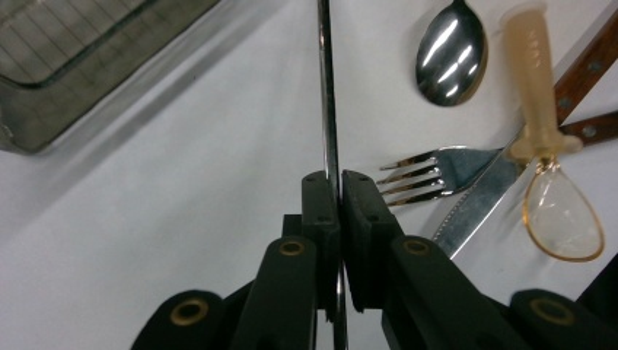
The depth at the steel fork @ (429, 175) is 6.3 inches.
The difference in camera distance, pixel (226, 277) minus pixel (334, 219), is 2.8 inches.
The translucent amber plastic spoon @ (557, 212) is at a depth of 6.3 inches.
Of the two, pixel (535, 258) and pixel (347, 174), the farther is pixel (535, 258).
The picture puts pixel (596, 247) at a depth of 6.2 inches.
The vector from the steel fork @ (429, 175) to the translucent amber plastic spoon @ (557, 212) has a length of 2.7 inches.
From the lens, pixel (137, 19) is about 5.5 inches away.
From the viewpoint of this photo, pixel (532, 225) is 6.2 inches away.
